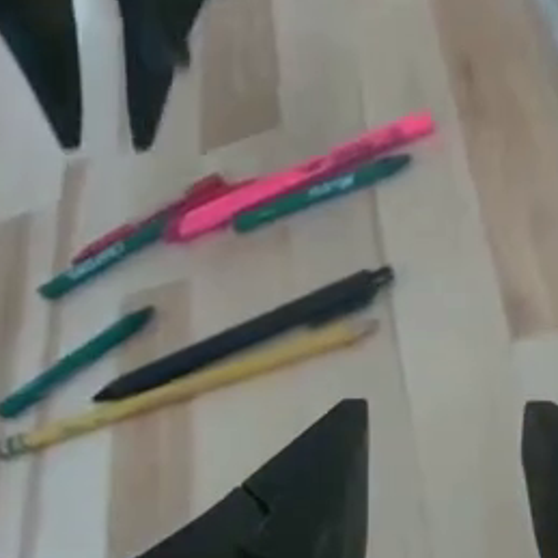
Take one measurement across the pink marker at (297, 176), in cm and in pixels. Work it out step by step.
Physical size ≈ 13.6 cm
Opposite edges: (168, 234), (430, 118)
Size in the image = √((430 − 168)² + (234 − 118)²) = 287 px
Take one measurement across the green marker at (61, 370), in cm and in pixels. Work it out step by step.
Physical size ≈ 8.8 cm
Opposite edges: (0, 414), (152, 307)
Size in the image = √((152 − 0)² + (414 − 307)²) = 186 px
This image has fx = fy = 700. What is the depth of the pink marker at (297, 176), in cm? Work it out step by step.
Distance from the camera = focal length × physical size / size in the image = 700 × 13.6 / 287 = 33.2 cm
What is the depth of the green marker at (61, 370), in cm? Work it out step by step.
Distance from the camera = focal length × physical size / size in the image = 700 × 8.8 / 186 = 33.1 cm
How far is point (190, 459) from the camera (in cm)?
29.0
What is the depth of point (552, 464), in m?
0.091
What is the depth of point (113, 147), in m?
0.391
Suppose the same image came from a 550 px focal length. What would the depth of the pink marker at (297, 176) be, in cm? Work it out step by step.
Distance from the camera = focal length × physical size / size in the image = 550 × 13.6 / 287 = 26.1 cm
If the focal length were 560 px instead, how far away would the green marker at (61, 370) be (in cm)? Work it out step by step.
Distance from the camera = focal length × physical size / size in the image = 560 × 8.8 / 186 = 26.5 cm
